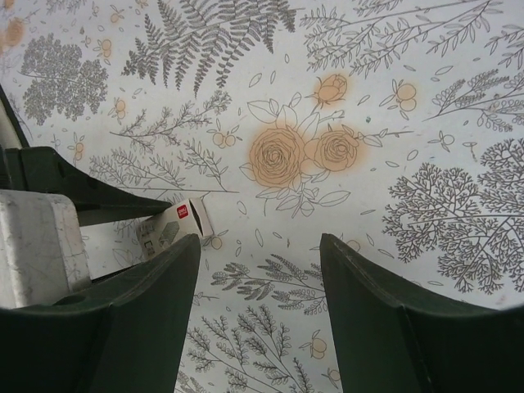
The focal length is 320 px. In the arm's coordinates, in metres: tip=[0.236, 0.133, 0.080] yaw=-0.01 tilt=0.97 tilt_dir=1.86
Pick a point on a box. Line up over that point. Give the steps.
Box: pixel (184, 219)
Spot straight below the gripper: (303, 232)
Gap right in the picture ≈ -0.081 m
Gap up in the picture ≈ 0.009 m
Picture right, in the arm's axes = (cos(yaw), sin(yaw)) = (cos(-0.01), sin(-0.01)) = (1.000, -0.010)
Picture up, in the arm's axes = (-sin(yaw), cos(yaw)) = (0.010, 1.000)
Move = gap right × picture right + gap up × picture up = -0.081 × (1.000, -0.010) + 0.009 × (0.010, 1.000) = (-0.081, 0.010) m
Target = tip + move = (0.236, 0.133) + (-0.081, 0.010) = (0.155, 0.143) m
Distance to move = √((-0.081)² + 0.010²) = 0.082 m
Lined up already (within 0.02 m)? 0.082 ≥ 0.02, so no
